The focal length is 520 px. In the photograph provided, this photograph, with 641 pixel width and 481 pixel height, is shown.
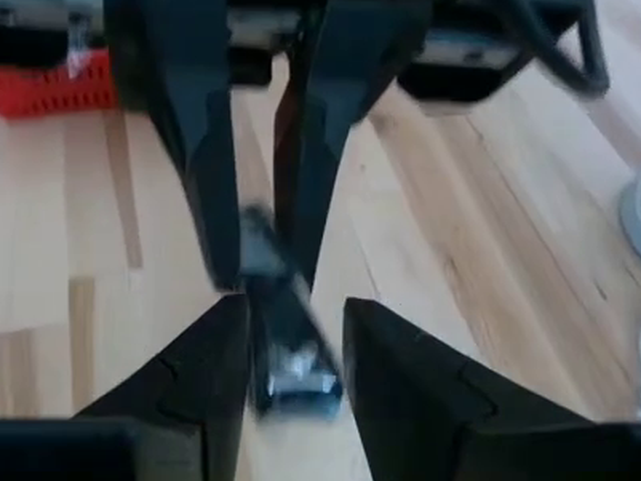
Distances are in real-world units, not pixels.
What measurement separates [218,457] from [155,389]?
0.044ft

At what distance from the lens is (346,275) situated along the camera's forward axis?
31.9 cm

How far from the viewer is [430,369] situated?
75 mm

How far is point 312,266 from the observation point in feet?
0.433

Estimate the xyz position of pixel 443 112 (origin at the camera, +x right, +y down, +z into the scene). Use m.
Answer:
(0.092, -0.098, 0.411)

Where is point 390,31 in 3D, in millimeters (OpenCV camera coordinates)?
(18, -54, 136)

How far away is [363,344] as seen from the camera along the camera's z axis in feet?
0.303

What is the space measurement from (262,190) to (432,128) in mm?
143

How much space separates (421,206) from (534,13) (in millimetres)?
215

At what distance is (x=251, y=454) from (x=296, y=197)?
17.3 centimetres

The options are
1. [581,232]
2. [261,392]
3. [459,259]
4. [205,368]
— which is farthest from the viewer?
[581,232]

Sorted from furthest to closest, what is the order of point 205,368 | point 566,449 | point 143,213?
point 143,213, point 205,368, point 566,449

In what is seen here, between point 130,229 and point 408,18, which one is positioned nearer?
point 408,18

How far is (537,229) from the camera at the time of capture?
364 mm

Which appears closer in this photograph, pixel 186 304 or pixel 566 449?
pixel 566 449

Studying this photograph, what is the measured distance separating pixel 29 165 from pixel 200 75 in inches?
10.06

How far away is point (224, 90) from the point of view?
0.126 meters

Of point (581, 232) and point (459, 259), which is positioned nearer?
point (459, 259)

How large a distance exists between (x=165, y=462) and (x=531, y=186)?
0.382 meters

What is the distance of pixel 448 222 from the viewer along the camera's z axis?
1.164ft

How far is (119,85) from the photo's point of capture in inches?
5.74

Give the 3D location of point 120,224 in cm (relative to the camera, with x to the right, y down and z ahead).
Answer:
(-12.5, -1.0, 31.0)

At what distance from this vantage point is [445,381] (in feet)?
0.235
